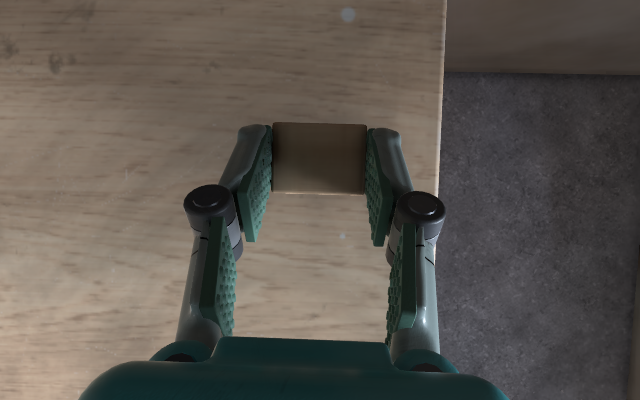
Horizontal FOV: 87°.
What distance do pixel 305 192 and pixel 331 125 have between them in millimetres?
30

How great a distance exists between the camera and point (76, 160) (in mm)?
209

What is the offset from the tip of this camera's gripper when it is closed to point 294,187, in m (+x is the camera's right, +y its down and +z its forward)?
(-0.010, 0.007, 0.006)

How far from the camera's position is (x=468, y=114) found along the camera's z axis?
1.07 m

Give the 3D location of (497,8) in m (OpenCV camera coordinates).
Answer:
(0.354, -0.382, 0.669)

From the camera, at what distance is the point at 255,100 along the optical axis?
20.5cm

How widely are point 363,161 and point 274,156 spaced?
0.123 ft

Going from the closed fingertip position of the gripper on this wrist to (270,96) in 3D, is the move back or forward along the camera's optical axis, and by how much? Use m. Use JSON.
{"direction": "forward", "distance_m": 0.069}

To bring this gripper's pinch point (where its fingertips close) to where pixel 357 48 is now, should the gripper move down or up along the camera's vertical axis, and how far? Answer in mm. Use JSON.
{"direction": "up", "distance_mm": 79}

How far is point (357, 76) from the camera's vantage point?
0.667 feet

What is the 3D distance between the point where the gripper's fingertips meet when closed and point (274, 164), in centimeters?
1.9

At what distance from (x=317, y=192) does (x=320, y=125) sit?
28 millimetres

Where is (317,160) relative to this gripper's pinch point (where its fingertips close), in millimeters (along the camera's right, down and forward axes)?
(0, -5, 5)

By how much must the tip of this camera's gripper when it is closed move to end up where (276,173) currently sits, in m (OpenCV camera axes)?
(-0.018, 0.001, 0.005)

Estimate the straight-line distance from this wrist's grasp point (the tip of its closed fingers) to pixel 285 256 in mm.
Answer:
91

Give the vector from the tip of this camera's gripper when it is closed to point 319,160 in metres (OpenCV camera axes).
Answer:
(0.001, -0.005, 0.005)

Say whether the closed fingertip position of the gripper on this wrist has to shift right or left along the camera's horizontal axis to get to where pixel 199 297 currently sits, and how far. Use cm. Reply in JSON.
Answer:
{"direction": "left", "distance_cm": 2.7}

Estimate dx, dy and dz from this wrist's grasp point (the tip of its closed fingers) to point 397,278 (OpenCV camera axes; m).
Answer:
(0.021, 0.032, -0.049)

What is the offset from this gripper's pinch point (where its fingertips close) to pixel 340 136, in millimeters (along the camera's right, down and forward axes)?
(9, -14, 4)

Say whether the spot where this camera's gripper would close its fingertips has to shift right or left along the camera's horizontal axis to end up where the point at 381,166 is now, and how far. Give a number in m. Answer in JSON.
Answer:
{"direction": "right", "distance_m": 0.022}
